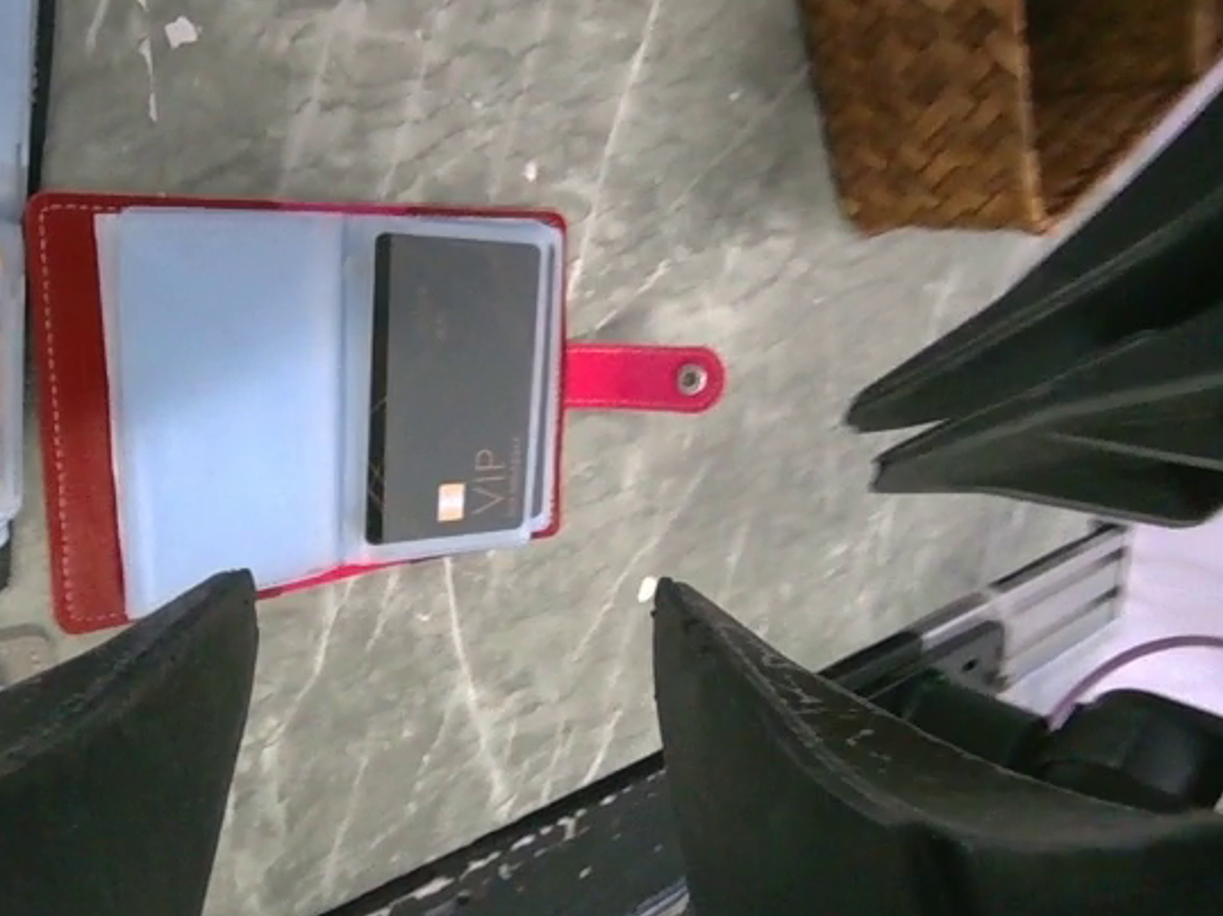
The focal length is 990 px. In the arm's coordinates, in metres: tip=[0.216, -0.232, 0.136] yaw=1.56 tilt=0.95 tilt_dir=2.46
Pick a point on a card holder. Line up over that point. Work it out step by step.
Card holder: at (667, 378)
Going straight down, the gripper lands at: (163, 484)
Gap right in the picture ~ 0.179 m
Gap up in the picture ~ 0.015 m
Picture right, in the arm's axes = (cos(yaw), sin(yaw)) = (cos(1.56), sin(1.56)) = (0.011, 1.000)
Picture up, in the arm's axes = (-sin(yaw), cos(yaw)) = (-1.000, 0.011)
Move = gap right * picture right + gap up * picture up = 0.179 * (0.011, 1.000) + 0.015 * (-1.000, 0.011) = (-0.013, 0.179) m
New position = tip + move = (0.216, -0.232) + (-0.013, 0.179) = (0.203, -0.053) m
Length of the move = sqrt((-0.013)**2 + 0.179**2) = 0.179 m
Lined up before moving (within 0.02 m)? 0.179 >= 0.02, so no
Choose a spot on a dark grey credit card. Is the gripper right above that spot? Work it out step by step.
Dark grey credit card: at (458, 287)
Going straight down, the gripper lands at: (163, 484)
Gap right in the picture ~ 0.088 m
Gap up in the picture ~ 0.046 m
Picture right, in the arm's axes = (cos(yaw), sin(yaw)) = (cos(1.56), sin(1.56)) = (0.011, 1.000)
Picture up, in the arm's axes = (-sin(yaw), cos(yaw)) = (-1.000, 0.011)
Move = gap right * picture right + gap up * picture up = 0.088 * (0.011, 1.000) + 0.046 * (-1.000, 0.011) = (-0.045, 0.089) m
New position = tip + move = (0.216, -0.232) + (-0.045, 0.089) = (0.171, -0.143) m
Length of the move = sqrt((-0.045)**2 + 0.089**2) = 0.100 m
Lined up (within 0.02 m)? 0.100 >= 0.02, so no
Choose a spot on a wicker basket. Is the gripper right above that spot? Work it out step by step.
Wicker basket: at (1014, 44)
Going straight down, the gripper lands at: (163, 484)
Gap right in the picture ~ 0.258 m
Gap up in the picture ~ 0.125 m
Picture right, in the arm's axes = (cos(yaw), sin(yaw)) = (cos(1.56), sin(1.56)) = (0.011, 1.000)
Picture up, in the arm's axes = (-sin(yaw), cos(yaw)) = (-1.000, 0.011)
Move = gap right * picture right + gap up * picture up = 0.258 * (0.011, 1.000) + 0.125 * (-1.000, 0.011) = (-0.122, 0.259) m
New position = tip + move = (0.216, -0.232) + (-0.122, 0.259) = (0.094, 0.027) m
Length of the move = sqrt((-0.122)**2 + 0.259**2) = 0.286 m
Lined up (within 0.02 m)? 0.286 >= 0.02, so no
